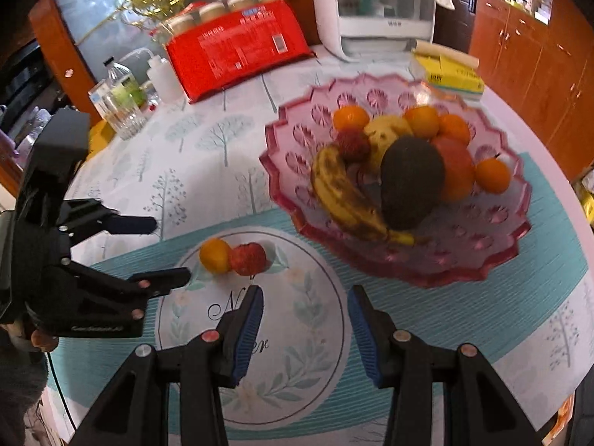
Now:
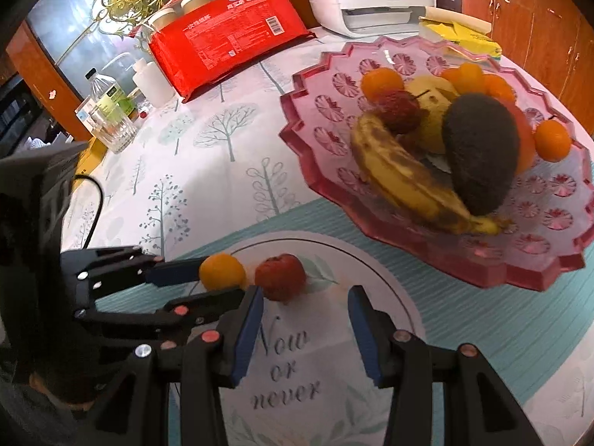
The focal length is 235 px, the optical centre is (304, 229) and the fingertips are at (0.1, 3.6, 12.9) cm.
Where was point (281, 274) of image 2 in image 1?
[247, 256]
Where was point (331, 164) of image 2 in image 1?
[292, 182]
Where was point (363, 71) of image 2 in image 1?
[339, 104]
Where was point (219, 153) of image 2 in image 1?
[216, 158]
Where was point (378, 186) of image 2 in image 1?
[321, 202]
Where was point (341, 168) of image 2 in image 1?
[299, 186]
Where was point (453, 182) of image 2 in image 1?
[381, 204]
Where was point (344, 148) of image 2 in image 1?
[308, 170]
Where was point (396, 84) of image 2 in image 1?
[360, 120]
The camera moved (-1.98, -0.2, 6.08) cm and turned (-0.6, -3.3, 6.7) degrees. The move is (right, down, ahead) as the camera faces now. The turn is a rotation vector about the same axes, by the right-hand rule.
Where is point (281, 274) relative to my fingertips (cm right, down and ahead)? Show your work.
In image 1: (247, 256)
Lens distortion: small
Without the rotation = (247, 256) rotated by (0.6, 3.3, -6.7) degrees = (265, 259)
Parallax in x = 265 - 281 = -16 px
Pixels from centre = 265 - 304 = -39 px
Depth = (focal length * move right - pixels from centre * move ahead) / parallax = (235 * (-1.98) - (-39) * 6.08) / (-16) = (-465.3 - (-237.12)) / (-16) = -228.18 / (-16) = 14.3 cm
Right of the camera = (x - centre x) * depth / focal length = (281 - 304) * 14.3 / 235 = -1.4 cm
Down from the camera = (y - centre y) * depth / focal length = (274 - 229) * 14.3 / 235 = 2.7 cm
From the fingertips = (right, down, depth) - fingertips = (-1.4, 2.7, 14.3) - (0.1, 3.6, 12.9) = (-1.5, -0.9, 1.4) cm
Between the fingers? maybe
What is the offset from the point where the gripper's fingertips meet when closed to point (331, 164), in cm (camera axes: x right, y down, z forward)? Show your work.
In image 1: (292, 182)
Lens distortion: small
Without the rotation = (292, 182) rotated by (0.6, 3.3, -6.7) degrees = (300, 180)
Parallax in x = 300 - 331 = -31 px
Pixels from centre = 300 - 304 = -4 px
Depth = (focal length * move right - pixels from centre * move ahead) / parallax = (235 * (-1.98) - (-4) * 6.08) / (-31) = (-465.3 - (-24.32)) / (-31) = -440.98 / (-31) = 14.2 cm
Right of the camera ≈ 1.7 cm
Down from the camera ≈ -4.1 cm
From the fingertips = (right, down, depth) - fingertips = (1.7, -4.1, 14.2) - (0.1, 3.6, 12.9) = (1.6, -7.7, 1.3) cm
Between the fingers? no
